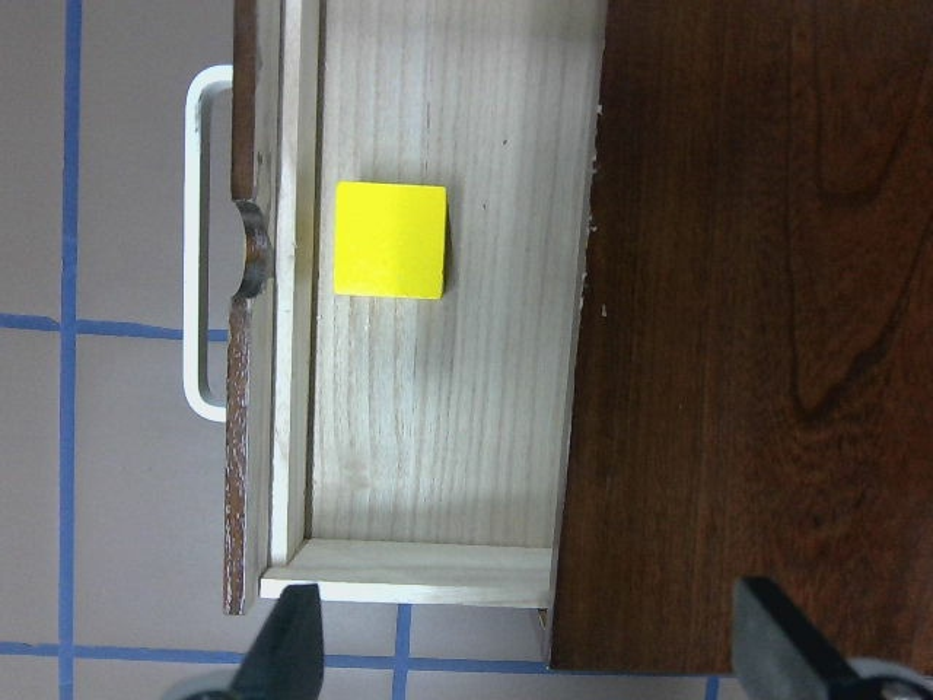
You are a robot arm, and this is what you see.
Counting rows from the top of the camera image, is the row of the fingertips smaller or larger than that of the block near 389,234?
The row number is larger for the fingertips.
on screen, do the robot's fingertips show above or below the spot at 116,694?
The robot's fingertips appear above the spot at 116,694 in the photo.
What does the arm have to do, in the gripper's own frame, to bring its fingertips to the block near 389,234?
Shift 4.9 cm left, 9.3 cm up and 14.6 cm forward.
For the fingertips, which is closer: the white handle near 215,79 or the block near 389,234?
Go with the block.
